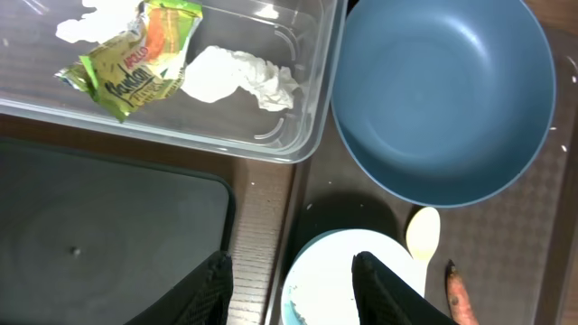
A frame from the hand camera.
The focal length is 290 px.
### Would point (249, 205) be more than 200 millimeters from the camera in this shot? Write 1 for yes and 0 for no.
1

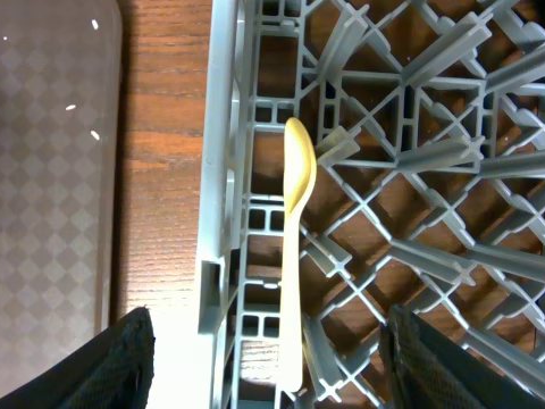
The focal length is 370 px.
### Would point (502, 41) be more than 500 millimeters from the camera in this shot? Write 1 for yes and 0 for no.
0

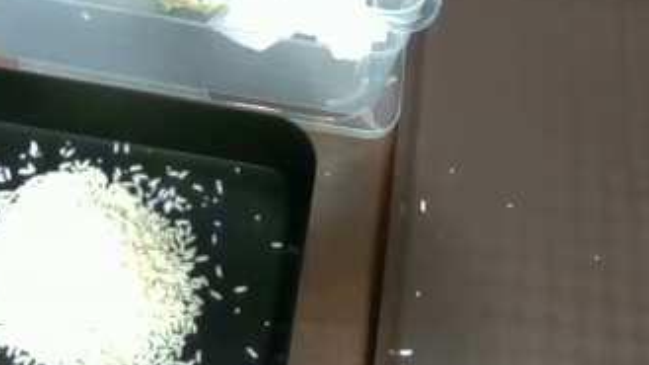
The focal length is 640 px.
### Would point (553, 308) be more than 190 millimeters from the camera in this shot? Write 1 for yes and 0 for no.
1

